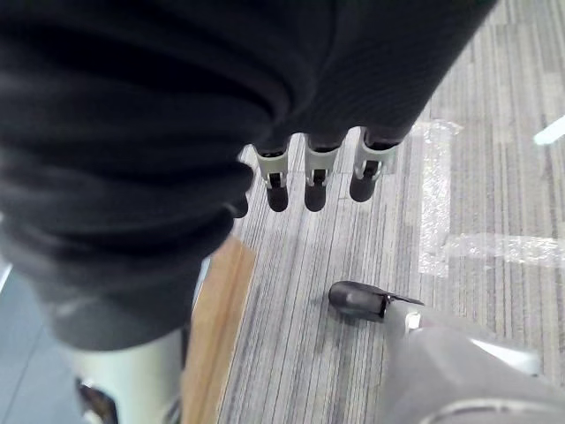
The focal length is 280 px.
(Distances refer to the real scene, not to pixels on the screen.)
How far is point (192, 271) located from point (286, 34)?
0.061 meters

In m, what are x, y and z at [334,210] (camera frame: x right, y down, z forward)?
(0.145, -0.033, 0.617)

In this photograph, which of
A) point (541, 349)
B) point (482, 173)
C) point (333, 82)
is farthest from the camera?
point (482, 173)

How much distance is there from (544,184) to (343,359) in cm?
50.2

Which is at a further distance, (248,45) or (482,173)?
(482,173)

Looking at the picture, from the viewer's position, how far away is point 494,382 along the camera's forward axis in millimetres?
179

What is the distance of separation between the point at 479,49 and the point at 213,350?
89.5 cm

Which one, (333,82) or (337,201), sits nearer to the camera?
(333,82)

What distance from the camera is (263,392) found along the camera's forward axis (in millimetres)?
564

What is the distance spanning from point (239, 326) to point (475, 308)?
1.492ft

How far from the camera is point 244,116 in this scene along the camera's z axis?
6.5cm

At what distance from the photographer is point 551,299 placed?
0.469 meters

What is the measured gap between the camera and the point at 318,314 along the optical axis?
57.2 centimetres

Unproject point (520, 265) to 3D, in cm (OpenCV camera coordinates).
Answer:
(44.9, 7.2, 49.5)

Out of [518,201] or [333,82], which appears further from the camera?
[518,201]

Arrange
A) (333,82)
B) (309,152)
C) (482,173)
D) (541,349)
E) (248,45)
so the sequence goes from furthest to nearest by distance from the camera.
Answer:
(482,173), (541,349), (309,152), (333,82), (248,45)

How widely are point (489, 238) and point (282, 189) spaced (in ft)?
1.768

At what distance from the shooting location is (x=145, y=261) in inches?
2.52

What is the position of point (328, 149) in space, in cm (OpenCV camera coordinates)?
(3.0, -3.7, 13.7)

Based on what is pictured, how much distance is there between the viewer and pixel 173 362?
0.291 feet

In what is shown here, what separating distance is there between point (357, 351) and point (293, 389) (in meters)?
0.147

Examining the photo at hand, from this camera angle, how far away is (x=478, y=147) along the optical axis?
0.566m

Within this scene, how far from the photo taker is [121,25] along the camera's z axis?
0.143ft
